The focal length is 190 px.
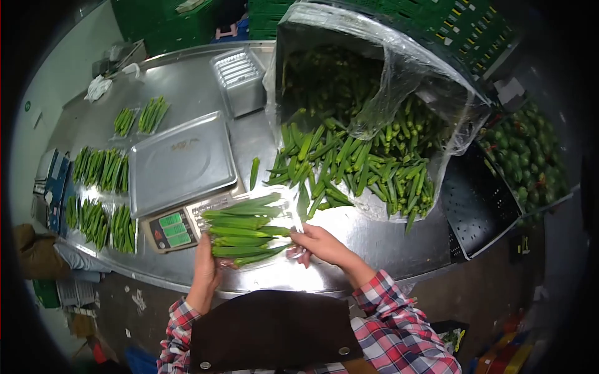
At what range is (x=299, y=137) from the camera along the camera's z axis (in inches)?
22.07

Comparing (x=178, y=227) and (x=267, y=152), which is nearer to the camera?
(x=178, y=227)

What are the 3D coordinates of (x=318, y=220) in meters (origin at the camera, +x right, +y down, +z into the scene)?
(0.044, 0.095, 0.543)

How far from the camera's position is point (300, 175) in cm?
55.0

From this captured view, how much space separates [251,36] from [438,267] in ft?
7.276

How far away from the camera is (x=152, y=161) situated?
419 millimetres

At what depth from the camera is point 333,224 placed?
0.549m

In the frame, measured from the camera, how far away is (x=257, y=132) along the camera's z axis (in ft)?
2.055

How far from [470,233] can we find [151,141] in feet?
4.658

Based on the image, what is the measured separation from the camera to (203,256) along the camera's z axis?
31.3cm

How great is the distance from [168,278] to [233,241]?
32.2cm

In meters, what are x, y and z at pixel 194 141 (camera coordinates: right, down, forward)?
(-0.304, -0.129, 0.462)

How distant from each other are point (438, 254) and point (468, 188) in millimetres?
640

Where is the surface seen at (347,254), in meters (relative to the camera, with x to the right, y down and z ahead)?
(0.083, 0.124, 0.335)

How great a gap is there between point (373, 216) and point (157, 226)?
0.636 metres

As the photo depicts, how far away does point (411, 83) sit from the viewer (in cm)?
34.0

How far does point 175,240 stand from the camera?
432 mm

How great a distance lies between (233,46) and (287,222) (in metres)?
0.896

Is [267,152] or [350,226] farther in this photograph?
[267,152]

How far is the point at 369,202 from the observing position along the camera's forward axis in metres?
0.578

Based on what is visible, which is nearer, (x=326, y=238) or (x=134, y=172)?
(x=326, y=238)
